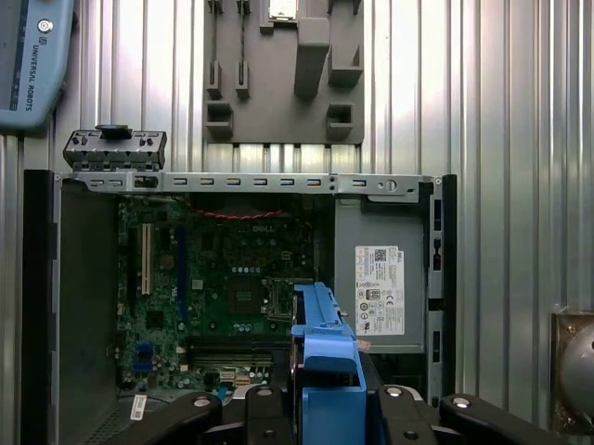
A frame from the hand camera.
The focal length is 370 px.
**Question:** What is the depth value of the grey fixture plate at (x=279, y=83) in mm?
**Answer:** About 469 mm

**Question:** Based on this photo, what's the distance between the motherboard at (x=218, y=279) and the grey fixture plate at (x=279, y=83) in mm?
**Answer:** About 260 mm

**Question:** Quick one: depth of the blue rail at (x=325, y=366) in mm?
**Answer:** About 122 mm

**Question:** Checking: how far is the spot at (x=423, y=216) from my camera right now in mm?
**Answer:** About 315 mm

